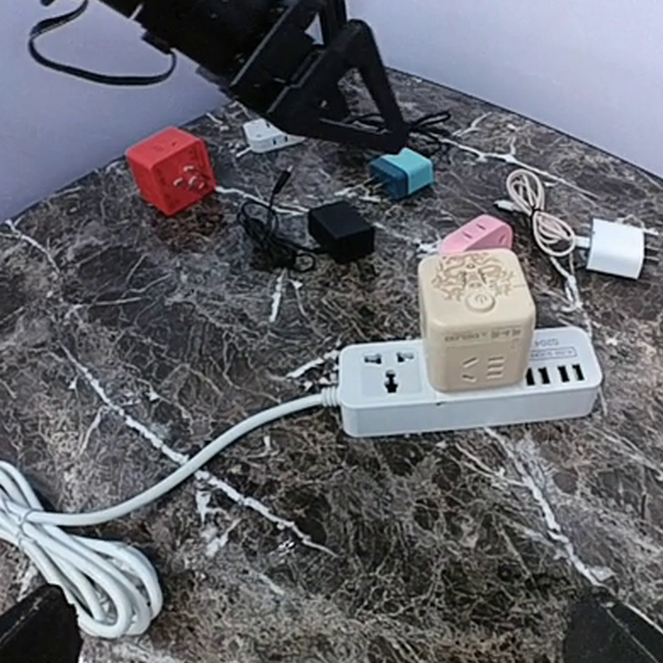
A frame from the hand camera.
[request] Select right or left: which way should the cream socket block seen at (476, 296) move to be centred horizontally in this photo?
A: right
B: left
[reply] B: left
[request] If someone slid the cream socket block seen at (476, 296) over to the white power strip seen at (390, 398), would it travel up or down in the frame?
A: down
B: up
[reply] A: down
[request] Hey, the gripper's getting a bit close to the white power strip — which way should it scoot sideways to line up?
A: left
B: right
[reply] B: right
